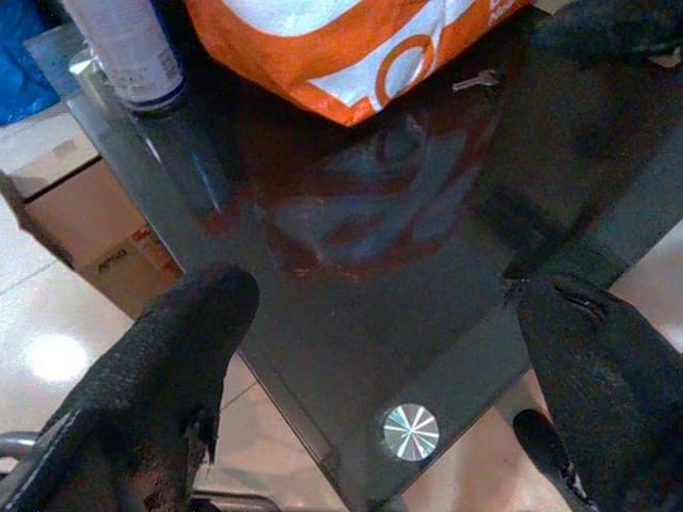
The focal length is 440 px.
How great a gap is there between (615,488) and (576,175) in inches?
11.49

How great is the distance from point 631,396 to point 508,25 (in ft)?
1.432

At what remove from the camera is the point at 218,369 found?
80 millimetres

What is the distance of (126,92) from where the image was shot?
0.361m

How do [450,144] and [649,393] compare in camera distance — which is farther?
[450,144]

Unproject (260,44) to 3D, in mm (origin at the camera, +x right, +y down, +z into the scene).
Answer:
(-57, -144, 286)

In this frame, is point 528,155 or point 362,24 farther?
point 528,155

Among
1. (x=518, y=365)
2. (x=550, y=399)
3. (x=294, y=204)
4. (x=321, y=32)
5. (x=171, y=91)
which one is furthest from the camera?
(x=171, y=91)

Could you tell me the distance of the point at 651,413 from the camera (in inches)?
2.38

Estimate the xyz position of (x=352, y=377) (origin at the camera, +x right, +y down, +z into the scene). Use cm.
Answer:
(0.4, 6.8, 24.6)

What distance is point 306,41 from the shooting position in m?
0.281

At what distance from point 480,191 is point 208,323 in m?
0.270

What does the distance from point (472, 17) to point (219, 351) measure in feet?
1.149

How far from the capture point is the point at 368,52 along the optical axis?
0.979ft

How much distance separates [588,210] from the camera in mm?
293

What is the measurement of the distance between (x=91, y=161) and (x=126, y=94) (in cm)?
57.3

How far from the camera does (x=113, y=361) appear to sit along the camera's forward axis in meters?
0.062

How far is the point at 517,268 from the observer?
27.5 cm

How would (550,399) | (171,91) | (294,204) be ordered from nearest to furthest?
(550,399), (294,204), (171,91)

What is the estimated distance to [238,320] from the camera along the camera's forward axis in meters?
0.090

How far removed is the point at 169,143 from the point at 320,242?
6.80 inches

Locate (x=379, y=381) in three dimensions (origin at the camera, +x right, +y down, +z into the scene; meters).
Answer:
(0.019, 0.069, 0.243)

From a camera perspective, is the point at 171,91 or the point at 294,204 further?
the point at 171,91
